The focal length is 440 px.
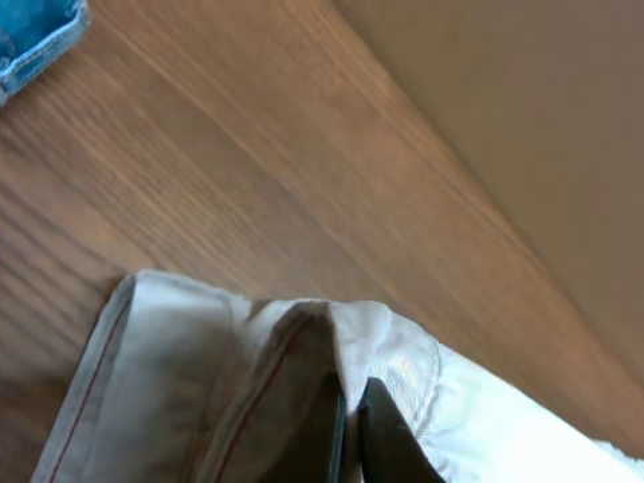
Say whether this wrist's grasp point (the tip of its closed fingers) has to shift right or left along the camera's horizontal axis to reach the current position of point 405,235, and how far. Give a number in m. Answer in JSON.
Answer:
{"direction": "right", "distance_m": 0.057}

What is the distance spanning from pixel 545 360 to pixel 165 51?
0.38 m

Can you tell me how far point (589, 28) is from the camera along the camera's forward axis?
271 millimetres

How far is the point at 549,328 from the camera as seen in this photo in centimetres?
38.7

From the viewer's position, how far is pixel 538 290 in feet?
1.30

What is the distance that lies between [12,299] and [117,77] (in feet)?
0.41

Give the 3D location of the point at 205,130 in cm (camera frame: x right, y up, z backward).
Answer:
(-6.7, 6.4, -25.8)

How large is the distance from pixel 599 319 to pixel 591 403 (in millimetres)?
87

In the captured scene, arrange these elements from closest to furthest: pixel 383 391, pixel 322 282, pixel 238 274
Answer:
pixel 383 391 → pixel 238 274 → pixel 322 282

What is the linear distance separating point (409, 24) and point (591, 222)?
0.23 meters

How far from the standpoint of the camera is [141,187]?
0.23m

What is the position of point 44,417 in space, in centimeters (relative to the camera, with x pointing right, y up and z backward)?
(-10.8, -6.9, -17.7)

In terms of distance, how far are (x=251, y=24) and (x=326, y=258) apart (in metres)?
0.17

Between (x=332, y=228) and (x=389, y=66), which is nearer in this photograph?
(x=332, y=228)

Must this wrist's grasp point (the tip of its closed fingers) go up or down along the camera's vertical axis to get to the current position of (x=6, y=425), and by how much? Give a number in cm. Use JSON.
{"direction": "down", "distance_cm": 3.5}

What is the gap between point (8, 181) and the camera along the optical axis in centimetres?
19.7

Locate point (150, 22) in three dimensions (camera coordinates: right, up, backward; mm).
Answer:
(-100, 129, -262)

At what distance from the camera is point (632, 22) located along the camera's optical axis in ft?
0.84

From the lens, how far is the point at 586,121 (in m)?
0.31

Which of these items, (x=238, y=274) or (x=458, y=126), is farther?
(x=458, y=126)

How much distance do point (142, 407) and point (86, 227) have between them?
0.279 ft

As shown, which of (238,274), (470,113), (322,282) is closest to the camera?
(238,274)

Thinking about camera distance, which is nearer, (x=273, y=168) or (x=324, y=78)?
(x=273, y=168)

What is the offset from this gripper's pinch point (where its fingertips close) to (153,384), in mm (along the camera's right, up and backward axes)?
(-80, -29, -101)

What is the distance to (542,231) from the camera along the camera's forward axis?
392mm

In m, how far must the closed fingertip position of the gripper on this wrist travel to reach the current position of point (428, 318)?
0.23

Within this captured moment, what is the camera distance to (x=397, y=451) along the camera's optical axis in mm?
61
